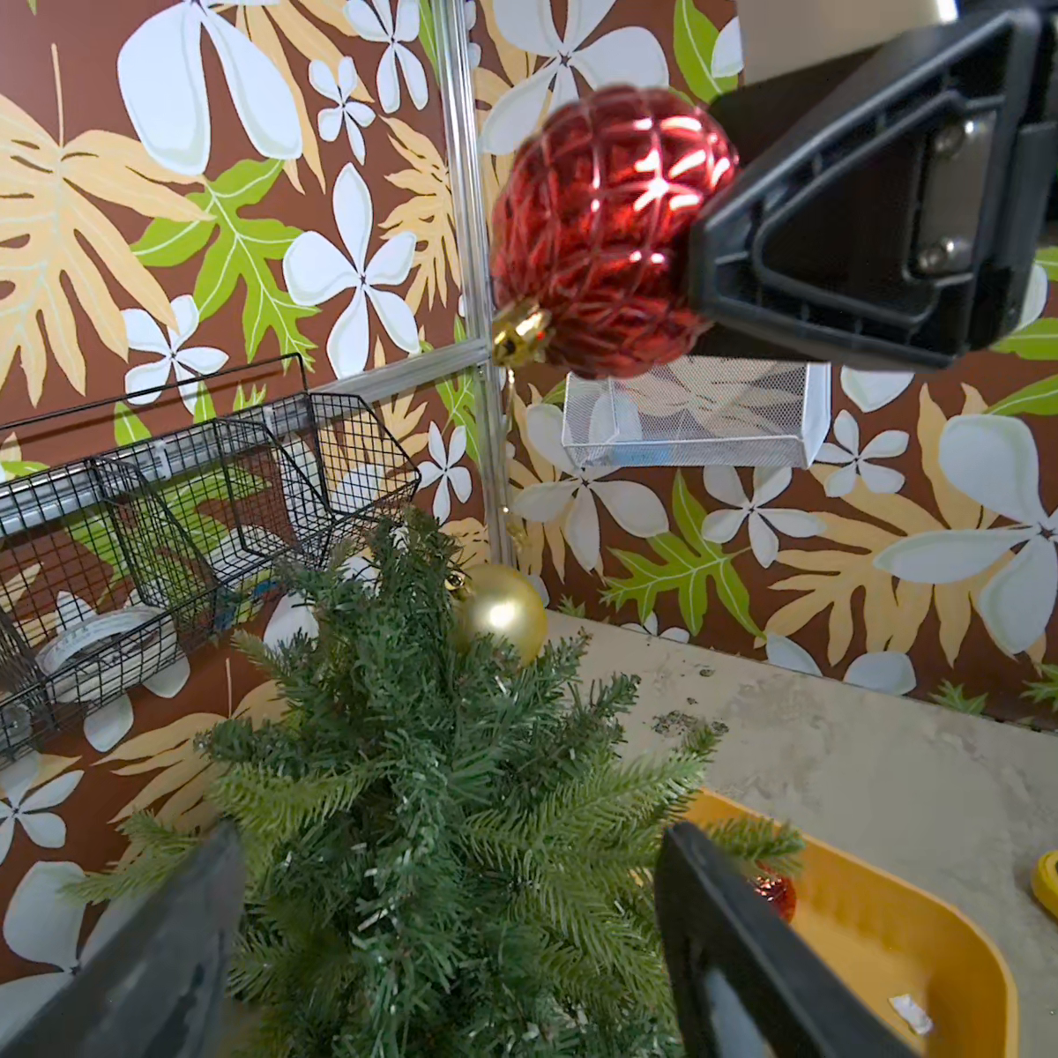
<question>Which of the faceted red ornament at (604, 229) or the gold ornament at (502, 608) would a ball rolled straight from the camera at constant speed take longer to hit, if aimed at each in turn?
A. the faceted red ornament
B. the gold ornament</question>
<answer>B. the gold ornament</answer>
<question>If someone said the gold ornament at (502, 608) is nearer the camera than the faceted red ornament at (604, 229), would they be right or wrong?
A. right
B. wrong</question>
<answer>B. wrong</answer>
